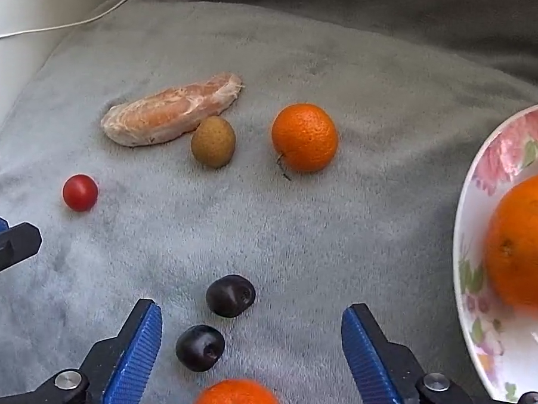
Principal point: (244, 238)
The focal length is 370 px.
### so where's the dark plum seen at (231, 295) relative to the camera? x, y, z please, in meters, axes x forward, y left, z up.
(0.173, 0.008, -0.038)

